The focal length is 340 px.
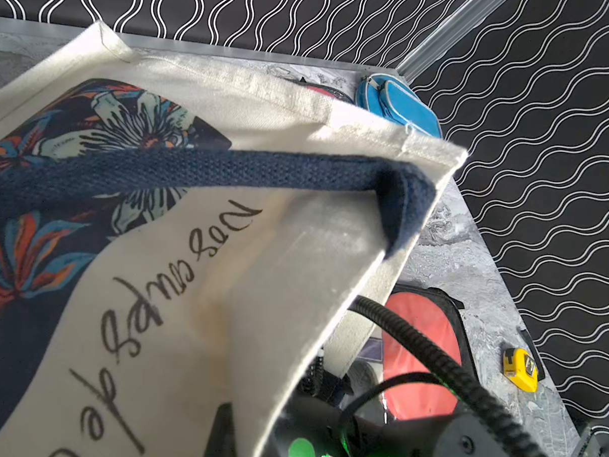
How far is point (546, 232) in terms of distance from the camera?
704 mm

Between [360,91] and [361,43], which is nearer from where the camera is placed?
[360,91]

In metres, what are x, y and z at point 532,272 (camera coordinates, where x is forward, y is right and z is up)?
(0.728, 0.426, -0.080)

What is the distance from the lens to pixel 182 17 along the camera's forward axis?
435 millimetres

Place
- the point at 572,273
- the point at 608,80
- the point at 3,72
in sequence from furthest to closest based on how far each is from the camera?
1. the point at 572,273
2. the point at 608,80
3. the point at 3,72

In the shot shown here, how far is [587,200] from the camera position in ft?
2.163

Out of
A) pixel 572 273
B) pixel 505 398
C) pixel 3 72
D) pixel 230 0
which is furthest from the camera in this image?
pixel 572 273

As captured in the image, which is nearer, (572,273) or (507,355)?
(507,355)

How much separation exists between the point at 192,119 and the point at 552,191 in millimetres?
707

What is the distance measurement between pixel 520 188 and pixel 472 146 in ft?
0.395

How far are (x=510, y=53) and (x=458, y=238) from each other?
33.8 centimetres

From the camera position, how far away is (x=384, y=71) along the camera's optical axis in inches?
31.00

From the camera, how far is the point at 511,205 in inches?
29.17

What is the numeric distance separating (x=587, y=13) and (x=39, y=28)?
79.3cm

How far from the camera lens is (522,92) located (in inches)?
27.76

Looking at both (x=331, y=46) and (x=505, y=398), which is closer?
(x=505, y=398)

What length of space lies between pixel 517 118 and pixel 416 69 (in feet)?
0.777

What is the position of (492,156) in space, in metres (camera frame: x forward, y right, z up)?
(0.754, 0.366, 0.134)

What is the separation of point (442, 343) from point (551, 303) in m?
0.333

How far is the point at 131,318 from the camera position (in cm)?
12.9

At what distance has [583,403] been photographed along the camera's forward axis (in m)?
0.698

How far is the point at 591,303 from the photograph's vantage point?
2.204 ft

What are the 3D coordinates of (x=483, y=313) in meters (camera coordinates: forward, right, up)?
(0.632, 0.297, -0.137)
